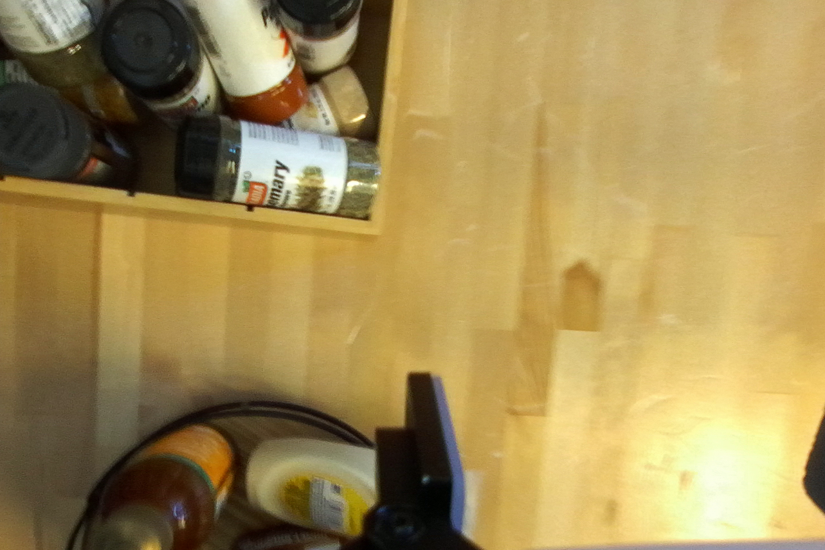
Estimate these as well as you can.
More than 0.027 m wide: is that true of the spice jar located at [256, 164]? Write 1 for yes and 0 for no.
1

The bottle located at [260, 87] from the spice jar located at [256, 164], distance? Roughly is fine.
roughly 0.04 m

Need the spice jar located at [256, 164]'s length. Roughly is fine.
Around 0.11 m long.

